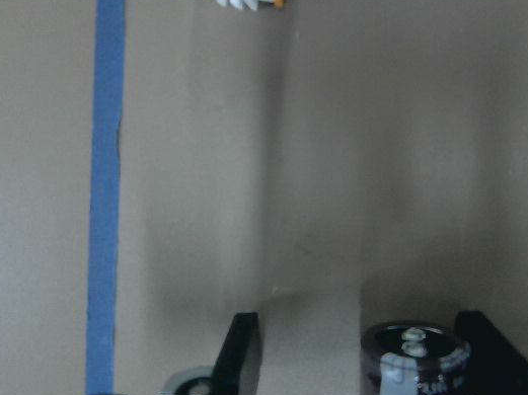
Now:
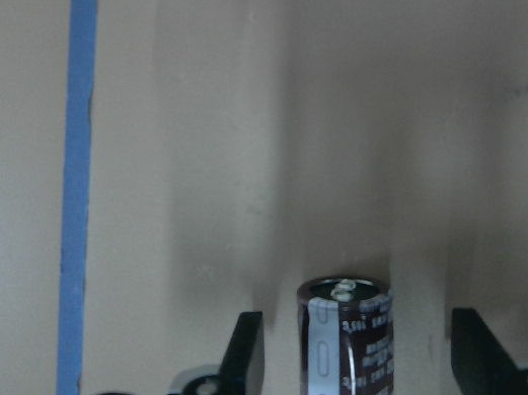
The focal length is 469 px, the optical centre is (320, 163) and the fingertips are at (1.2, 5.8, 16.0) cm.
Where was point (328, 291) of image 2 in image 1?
[399, 343]
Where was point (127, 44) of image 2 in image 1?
[159, 68]
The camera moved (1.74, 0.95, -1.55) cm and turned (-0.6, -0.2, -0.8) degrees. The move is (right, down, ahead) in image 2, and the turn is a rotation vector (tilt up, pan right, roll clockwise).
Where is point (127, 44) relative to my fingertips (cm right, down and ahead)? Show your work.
Match in image 1: (159, 68)
Lens distortion: small
Without the rotation = (159, 68) rotated by (0.6, 0.2, 0.8) degrees = (162, 61)
Disparity in x = 162 - 127 = 35 px
Pixels from centre = 162 - 320 = -158 px
Depth = (focal length * move right - pixels from centre * move ahead) / disparity = (469 * 1.74 - (-158) * (-1.55)) / 35 = (816.06 - 244.9) / 35 = 571.16 / 35 = 16.3 cm
Right of the camera = (x - centre x) * depth / focal length = (127 - 320) * 16.3 / 469 = -6.7 cm
Down from the camera = (y - centre y) * depth / focal length = (44 - 163) * 16.3 / 469 = -4.1 cm
From the fingertips = (right, down, depth) - fingertips = (-6.7, -4.1, 16.3) - (1.2, 5.8, 16.0) = (-7.9, -9.9, 0.3) cm
Is that point where the fingertips would close? no
